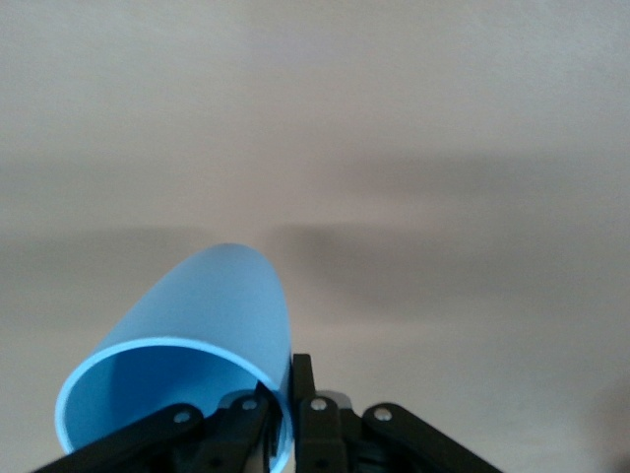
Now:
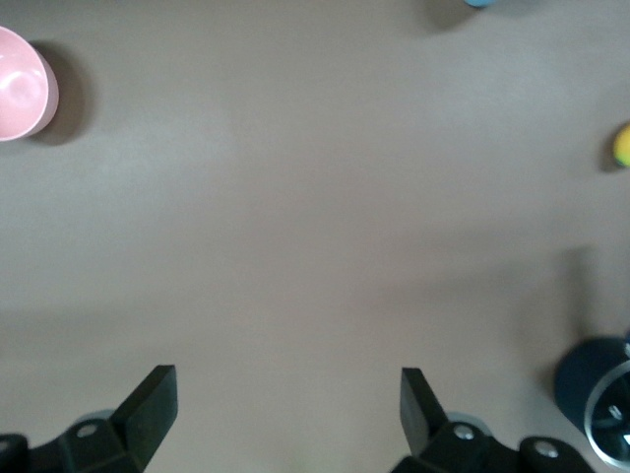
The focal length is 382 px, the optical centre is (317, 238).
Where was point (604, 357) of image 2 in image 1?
out of view
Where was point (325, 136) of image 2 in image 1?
[425, 38]
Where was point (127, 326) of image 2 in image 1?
[14, 307]
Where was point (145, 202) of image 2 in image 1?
[52, 98]
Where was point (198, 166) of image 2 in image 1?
[165, 45]
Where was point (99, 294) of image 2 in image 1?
out of view
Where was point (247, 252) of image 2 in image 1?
[237, 226]
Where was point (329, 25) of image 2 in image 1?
out of view
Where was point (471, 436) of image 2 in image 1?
on the gripper
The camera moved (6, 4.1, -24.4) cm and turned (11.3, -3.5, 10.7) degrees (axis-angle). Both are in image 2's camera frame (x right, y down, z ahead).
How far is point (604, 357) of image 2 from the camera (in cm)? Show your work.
Same point in image 1: out of view, so can't triangulate
Estimated depth ≈ 53.0 cm
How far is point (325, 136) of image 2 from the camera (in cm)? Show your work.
Same point in image 1: (425, 38)
Lens distortion: small
With the camera's turn undone = (425, 38) rotated by (-11.3, 3.5, -10.7) degrees = (411, 106)
Disparity in x = 411 − 325 = 86 px
Pixels from centre = 411 − 317 = 94 px
Depth = (focal length × move right − pixels from centre × move ahead) / disparity = (382 × 6 − 94 × (-24.4)) / 86 = (2292 − (-2293.6)) / 86 = 4585.6 / 86 = 53.3 cm
